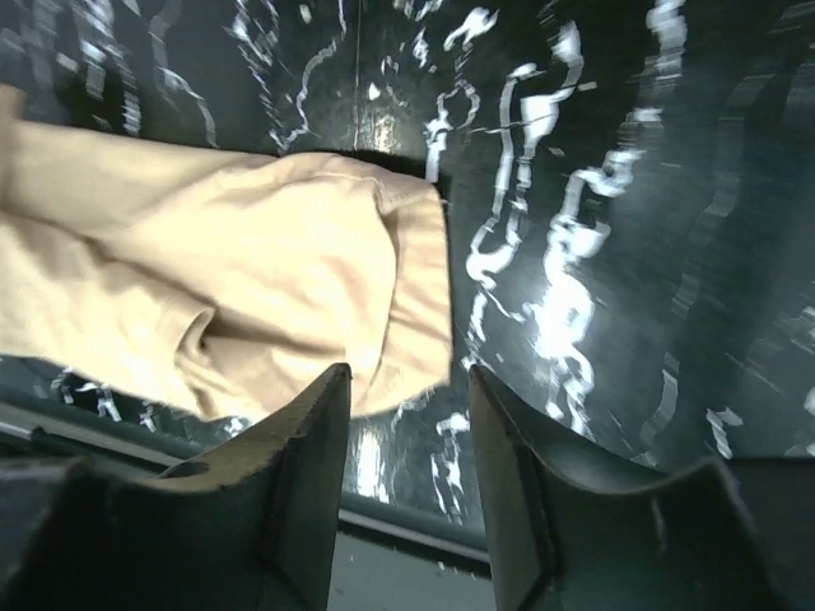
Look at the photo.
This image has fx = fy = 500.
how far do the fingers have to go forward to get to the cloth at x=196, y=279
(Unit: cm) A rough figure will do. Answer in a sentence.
To be level with the cloth, the gripper must still advance 12cm.
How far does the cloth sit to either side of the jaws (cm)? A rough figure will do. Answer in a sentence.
The left/right displacement of the cloth relative to the tool tip is 13cm to the left.
